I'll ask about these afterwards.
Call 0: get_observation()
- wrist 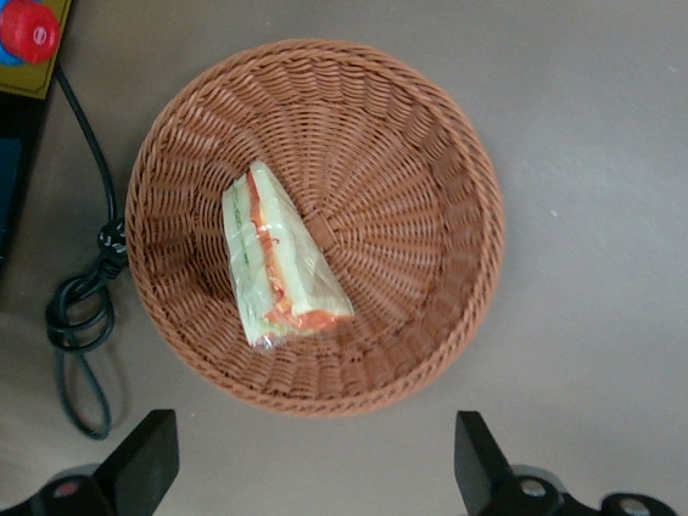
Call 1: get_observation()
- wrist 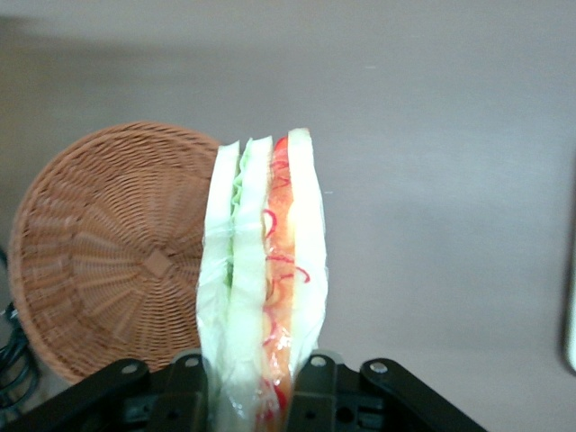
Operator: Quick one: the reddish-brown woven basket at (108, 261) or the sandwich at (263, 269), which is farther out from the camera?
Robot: the reddish-brown woven basket
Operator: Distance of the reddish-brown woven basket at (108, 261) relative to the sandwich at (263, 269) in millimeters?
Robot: about 341mm
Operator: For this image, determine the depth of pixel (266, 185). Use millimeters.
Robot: about 135mm
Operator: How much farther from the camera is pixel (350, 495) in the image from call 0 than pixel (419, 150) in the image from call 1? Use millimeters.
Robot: 90mm
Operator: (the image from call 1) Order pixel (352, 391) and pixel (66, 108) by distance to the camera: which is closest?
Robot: pixel (352, 391)
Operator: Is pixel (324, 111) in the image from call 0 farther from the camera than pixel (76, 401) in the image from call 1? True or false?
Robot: true
